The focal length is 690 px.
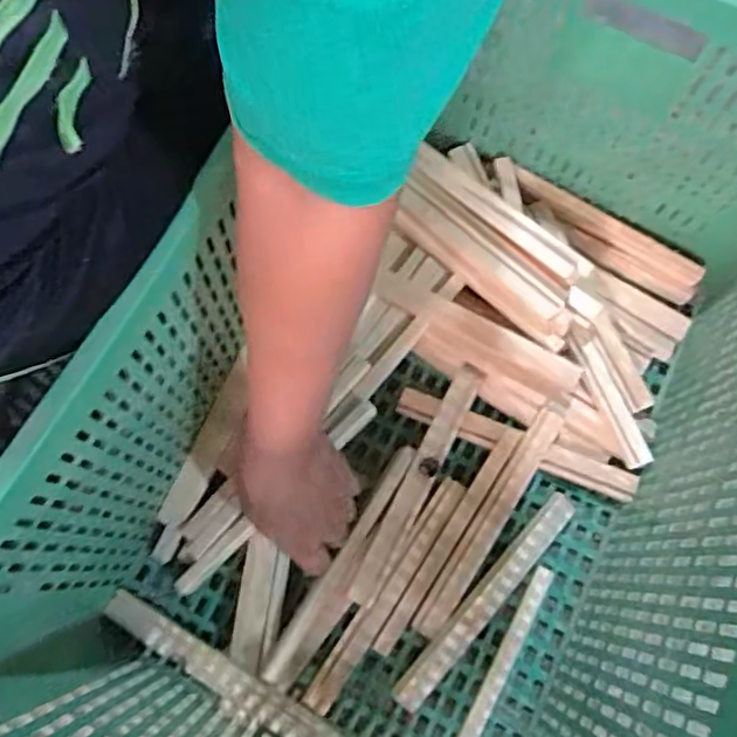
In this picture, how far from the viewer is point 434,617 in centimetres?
60.6

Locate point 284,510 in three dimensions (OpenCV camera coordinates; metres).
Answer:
(-0.063, 0.107, 0.519)

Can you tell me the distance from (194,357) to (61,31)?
0.27 m

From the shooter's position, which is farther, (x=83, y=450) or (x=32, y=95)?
(x=83, y=450)

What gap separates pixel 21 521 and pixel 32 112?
222 mm

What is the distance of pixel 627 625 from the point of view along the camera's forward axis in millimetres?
513

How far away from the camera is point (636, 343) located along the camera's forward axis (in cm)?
66.9

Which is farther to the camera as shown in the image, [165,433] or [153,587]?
[153,587]

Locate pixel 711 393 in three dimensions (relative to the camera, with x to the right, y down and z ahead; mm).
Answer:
(283, 21, 570)

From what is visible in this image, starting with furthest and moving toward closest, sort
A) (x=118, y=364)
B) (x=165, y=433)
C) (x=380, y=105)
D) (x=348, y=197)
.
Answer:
(x=165, y=433), (x=118, y=364), (x=348, y=197), (x=380, y=105)

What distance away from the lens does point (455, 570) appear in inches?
24.08

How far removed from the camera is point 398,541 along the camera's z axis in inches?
24.14

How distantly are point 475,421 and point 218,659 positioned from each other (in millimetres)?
305

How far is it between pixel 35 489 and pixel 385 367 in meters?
0.33

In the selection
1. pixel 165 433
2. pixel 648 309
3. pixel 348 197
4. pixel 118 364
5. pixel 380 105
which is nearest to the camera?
pixel 380 105

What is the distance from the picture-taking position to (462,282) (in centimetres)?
66.0

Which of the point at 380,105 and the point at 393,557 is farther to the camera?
the point at 393,557

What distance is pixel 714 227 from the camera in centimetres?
63.2

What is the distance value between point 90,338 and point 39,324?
0.04 meters

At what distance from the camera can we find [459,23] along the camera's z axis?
238 mm

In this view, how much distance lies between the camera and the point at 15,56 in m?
0.27

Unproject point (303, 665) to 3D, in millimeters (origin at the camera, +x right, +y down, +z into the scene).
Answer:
(-56, 257, 599)

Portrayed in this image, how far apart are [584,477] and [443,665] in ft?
0.69
